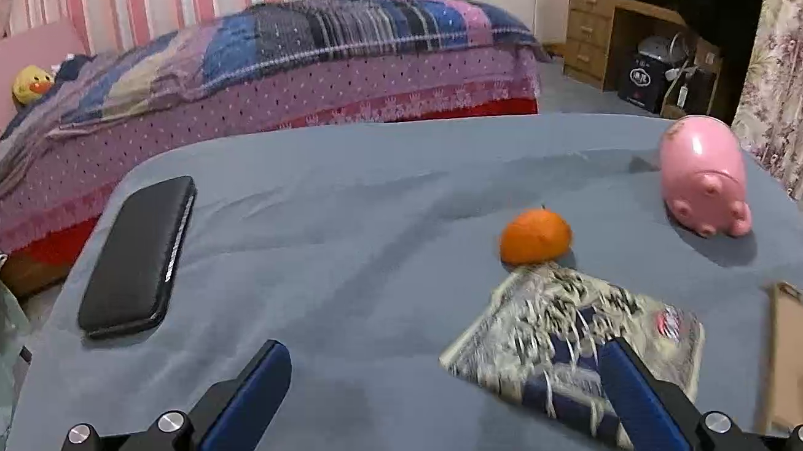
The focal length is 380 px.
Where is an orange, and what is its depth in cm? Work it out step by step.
Location: (536, 235)
Edges: (500, 239), (571, 232)
Apparent size = √((571 − 500)² + (239 − 232)²) = 71 px
Actual size ≈ 4.4 cm
Distance = focal length × actual size ÷ apparent size = 380 × 4.4 ÷ 71 = 23.5 cm
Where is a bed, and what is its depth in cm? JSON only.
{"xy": [258, 69], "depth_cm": 82.4}
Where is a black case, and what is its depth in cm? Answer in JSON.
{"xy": [138, 254], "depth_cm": 20.7}
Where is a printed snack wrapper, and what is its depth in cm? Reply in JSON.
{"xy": [572, 338], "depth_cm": 17.4}
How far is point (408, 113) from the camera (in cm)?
108.9
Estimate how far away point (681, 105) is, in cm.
169.6
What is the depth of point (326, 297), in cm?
20.4
